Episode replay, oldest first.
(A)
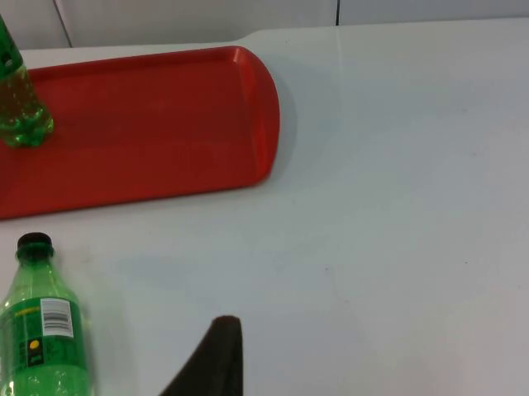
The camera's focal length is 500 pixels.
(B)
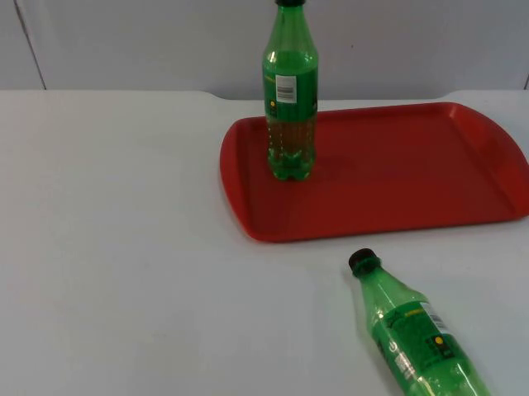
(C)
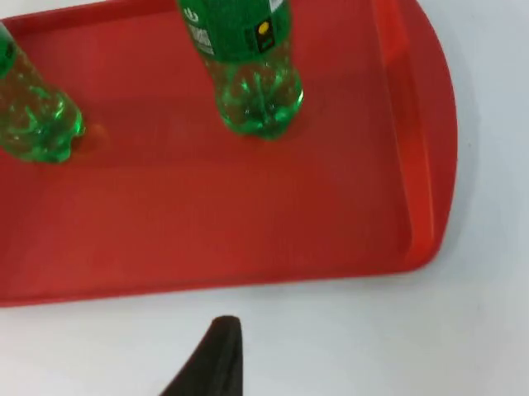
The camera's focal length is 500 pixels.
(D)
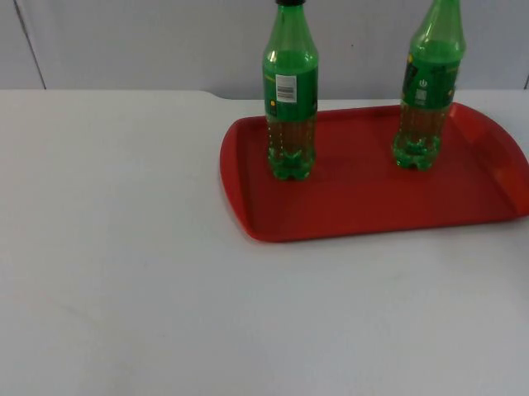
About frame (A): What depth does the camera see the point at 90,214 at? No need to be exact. 521mm
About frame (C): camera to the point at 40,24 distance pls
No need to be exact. 435mm
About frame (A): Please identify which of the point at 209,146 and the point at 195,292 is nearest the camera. the point at 195,292
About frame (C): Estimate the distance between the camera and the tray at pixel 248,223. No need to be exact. 347mm
